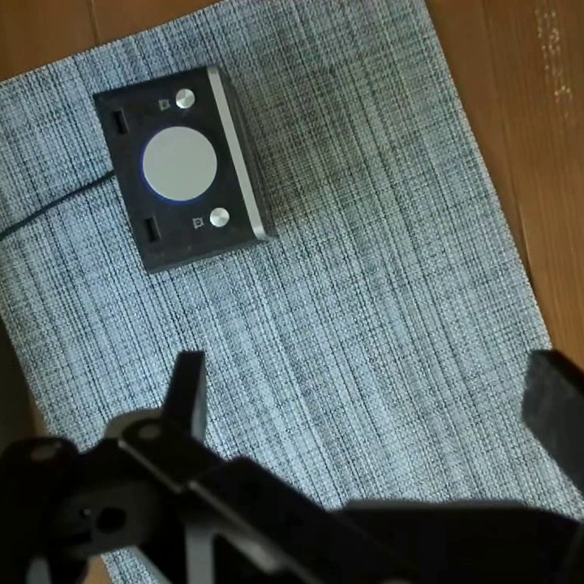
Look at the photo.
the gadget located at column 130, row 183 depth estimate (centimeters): 31.8
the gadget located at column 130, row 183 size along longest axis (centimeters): 10.0
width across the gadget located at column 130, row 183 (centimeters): 7.0
